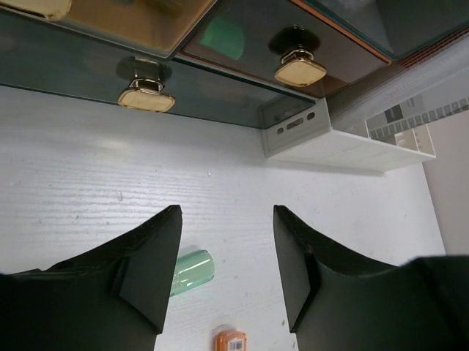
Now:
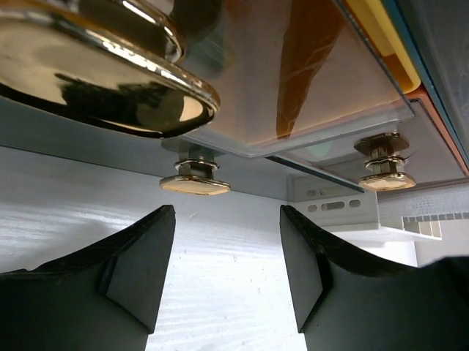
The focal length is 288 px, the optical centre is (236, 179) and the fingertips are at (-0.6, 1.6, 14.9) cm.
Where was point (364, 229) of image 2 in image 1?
[319, 135]
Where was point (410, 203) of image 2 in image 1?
[361, 106]
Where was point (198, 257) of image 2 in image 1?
[172, 171]
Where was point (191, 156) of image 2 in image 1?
[139, 75]
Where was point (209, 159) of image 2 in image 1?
[154, 78]
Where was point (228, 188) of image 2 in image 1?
[173, 100]
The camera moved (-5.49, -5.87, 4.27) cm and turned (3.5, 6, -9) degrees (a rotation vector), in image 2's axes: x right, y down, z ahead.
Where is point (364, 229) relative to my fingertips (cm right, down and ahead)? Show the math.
Match in image 1: (319, 135)
Lens distortion: small
Corrected for the turn = (319, 135) rotated by (-3.5, -6, 9) degrees = (291, 164)
Parallax in x = 291 - 364 = -73 px
Pixels from centre = 291 - 236 = 55 px
Depth = (focal length * move right - pixels from centre * move ahead) / parallax = (288 * (-5.49) - 55 * 4.27) / (-73) = (-1581.12 - 234.85) / (-73) = -1815.97 / (-73) = 24.9 cm
Right of the camera ≈ 11.2 cm
Down from the camera ≈ 4.4 cm
From the fingertips = (right, down, depth) - fingertips = (11.2, 4.4, 24.9) - (-0.6, 1.6, 14.9) = (11.8, 2.8, 10.0) cm
Would closing now pinch that exact spot? no
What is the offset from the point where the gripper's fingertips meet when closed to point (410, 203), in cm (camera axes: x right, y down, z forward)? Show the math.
Match in image 1: (361, 106)
Lens distortion: small
Corrected for the turn = (361, 106) rotated by (-3.5, -6, 9) degrees = (333, 144)
Parallax in x = 333 - 410 = -77 px
Pixels from centre = 333 - 236 = 97 px
Depth = (focal length * move right - pixels from centre * move ahead) / parallax = (288 * (-5.49) - 97 * 4.27) / (-77) = (-1581.12 - 414.19) / (-77) = -1995.31 / (-77) = 25.9 cm
Right of the camera ≈ 15.9 cm
Down from the camera ≈ 2.2 cm
From the fingertips = (right, down, depth) - fingertips = (15.9, 2.2, 25.9) - (-0.6, 1.6, 14.9) = (16.5, 0.6, 11.0) cm
Would closing now pinch that exact spot? no
